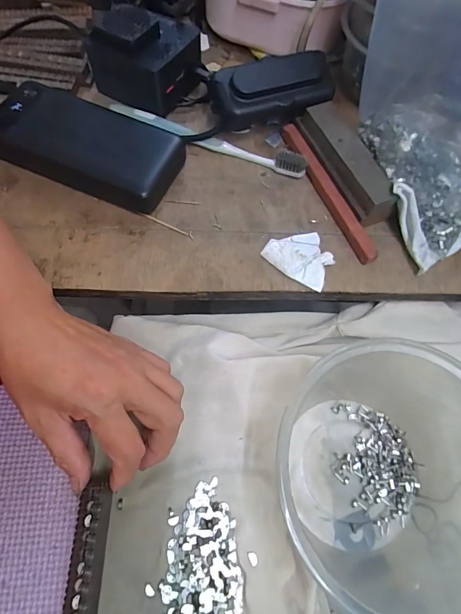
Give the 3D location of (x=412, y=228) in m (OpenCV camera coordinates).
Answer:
(0.140, -0.061, 0.278)

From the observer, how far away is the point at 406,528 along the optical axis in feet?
0.81

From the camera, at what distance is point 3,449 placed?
247mm

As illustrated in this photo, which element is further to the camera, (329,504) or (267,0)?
(267,0)

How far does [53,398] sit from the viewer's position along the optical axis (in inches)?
7.89

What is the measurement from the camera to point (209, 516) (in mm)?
233

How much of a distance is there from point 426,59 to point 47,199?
0.32 metres

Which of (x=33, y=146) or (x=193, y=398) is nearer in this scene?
(x=193, y=398)

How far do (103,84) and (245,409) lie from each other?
12.54 inches

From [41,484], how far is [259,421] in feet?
0.49

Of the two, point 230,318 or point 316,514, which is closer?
point 316,514

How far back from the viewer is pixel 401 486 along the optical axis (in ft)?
0.84

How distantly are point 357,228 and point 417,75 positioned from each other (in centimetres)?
13.7

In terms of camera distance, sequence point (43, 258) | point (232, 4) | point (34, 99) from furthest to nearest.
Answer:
point (232, 4) > point (34, 99) > point (43, 258)

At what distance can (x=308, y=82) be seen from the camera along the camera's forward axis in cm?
30.3

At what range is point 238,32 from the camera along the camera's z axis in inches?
14.39

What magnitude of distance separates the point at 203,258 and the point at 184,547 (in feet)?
0.65

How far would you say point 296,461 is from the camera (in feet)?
0.84

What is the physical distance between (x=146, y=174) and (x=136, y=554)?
0.26m

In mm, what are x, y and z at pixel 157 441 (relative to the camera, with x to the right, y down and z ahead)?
(-45, 82, 222)

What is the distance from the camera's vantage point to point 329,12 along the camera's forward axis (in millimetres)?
323

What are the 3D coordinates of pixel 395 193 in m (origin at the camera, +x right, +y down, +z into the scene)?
(0.124, -0.086, 0.273)

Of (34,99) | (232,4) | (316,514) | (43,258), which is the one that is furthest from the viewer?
(232,4)
